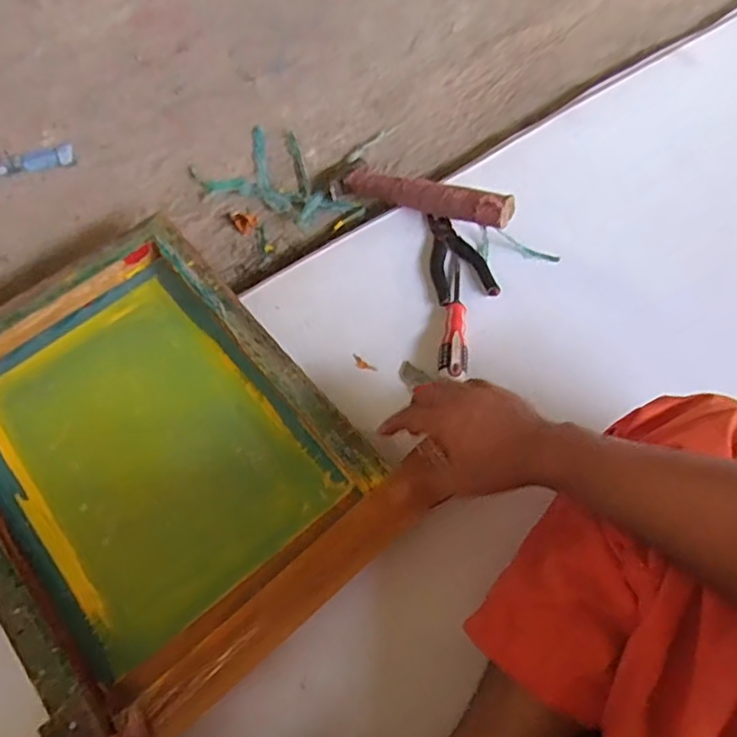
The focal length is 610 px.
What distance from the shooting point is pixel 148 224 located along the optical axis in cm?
71.2

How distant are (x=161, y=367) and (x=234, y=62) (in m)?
0.549

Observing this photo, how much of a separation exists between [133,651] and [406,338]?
0.421 m

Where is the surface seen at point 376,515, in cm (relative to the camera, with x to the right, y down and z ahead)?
(0.7, 13.0, 54.1)

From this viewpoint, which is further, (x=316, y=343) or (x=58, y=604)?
(x=316, y=343)

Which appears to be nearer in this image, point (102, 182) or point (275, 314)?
point (275, 314)

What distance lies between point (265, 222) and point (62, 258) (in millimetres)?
265

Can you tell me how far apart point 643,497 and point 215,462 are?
0.412m

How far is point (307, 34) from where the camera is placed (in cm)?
98.2

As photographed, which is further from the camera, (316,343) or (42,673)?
(316,343)

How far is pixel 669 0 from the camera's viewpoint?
1.020 m

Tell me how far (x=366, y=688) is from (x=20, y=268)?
0.650m

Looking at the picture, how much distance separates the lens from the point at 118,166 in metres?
0.849

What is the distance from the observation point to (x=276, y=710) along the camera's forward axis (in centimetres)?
54.1

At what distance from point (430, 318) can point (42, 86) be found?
2.238 ft

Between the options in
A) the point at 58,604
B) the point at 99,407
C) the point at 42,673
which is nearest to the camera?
the point at 42,673

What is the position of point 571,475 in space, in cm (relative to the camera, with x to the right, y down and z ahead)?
(15.6, 8.2, 47.1)

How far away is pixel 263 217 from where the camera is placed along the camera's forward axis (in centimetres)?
81.3

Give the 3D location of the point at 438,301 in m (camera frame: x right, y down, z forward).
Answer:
(0.082, -0.079, 0.723)

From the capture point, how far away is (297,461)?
0.634 metres

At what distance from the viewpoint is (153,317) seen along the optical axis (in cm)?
68.9

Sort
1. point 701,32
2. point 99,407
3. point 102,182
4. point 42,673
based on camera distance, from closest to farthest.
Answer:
1. point 42,673
2. point 99,407
3. point 102,182
4. point 701,32

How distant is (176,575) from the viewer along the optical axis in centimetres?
60.6
